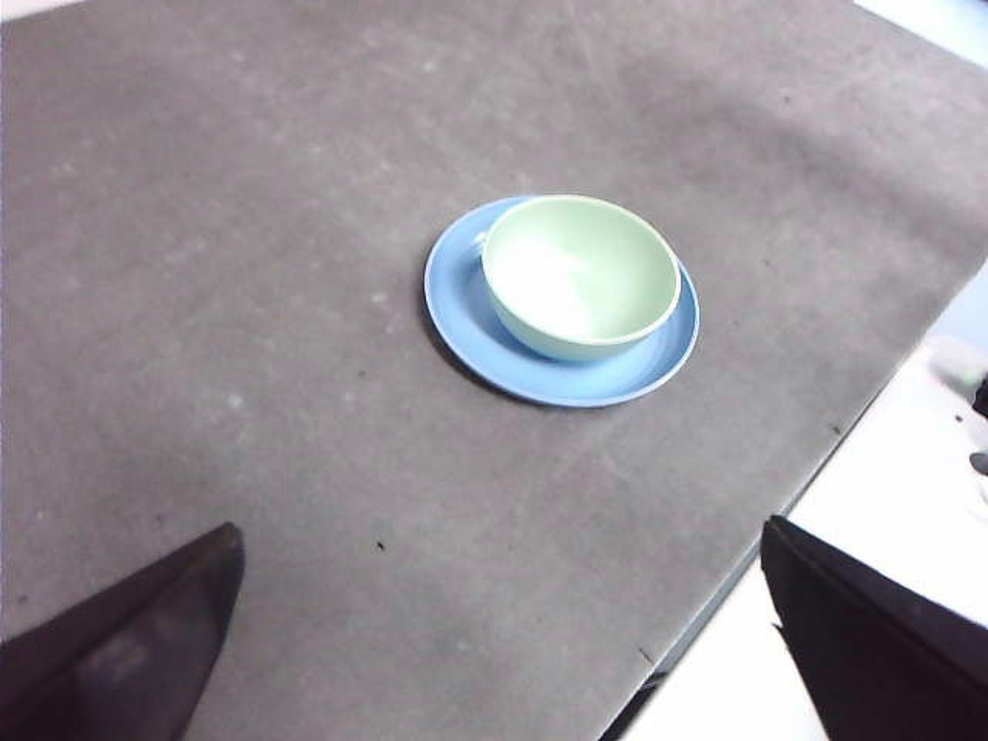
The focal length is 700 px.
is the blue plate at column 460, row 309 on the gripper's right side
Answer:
no
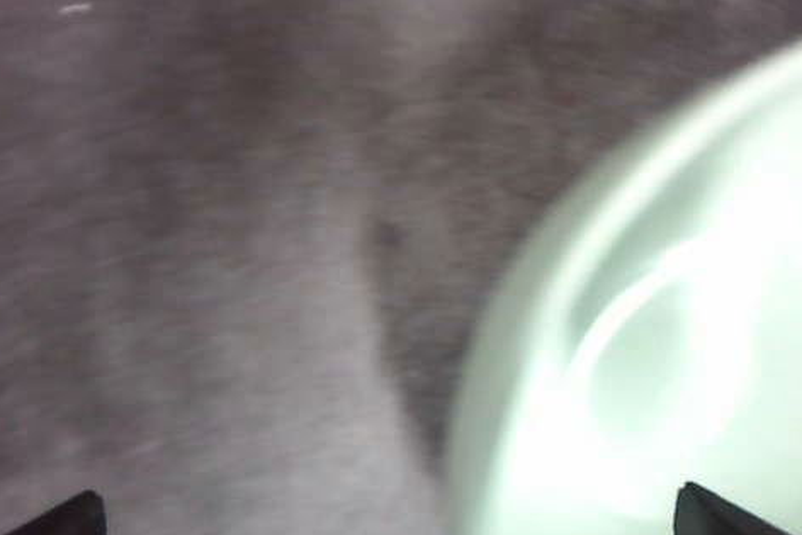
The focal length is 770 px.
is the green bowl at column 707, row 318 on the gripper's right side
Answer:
yes
